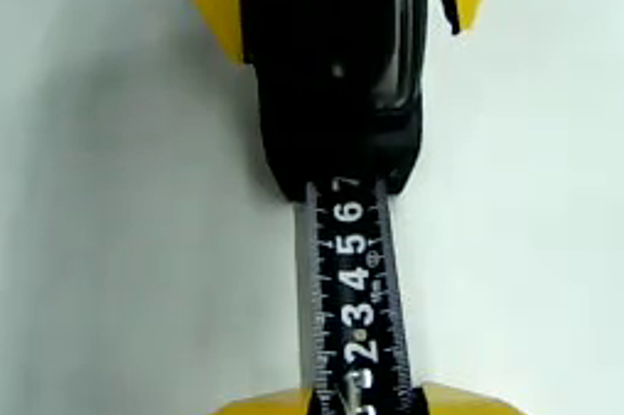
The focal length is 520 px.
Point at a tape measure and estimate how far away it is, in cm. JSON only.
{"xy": [357, 303], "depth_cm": 12.9}
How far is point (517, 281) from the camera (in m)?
0.141
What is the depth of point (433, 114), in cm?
17.7
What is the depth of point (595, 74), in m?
0.188
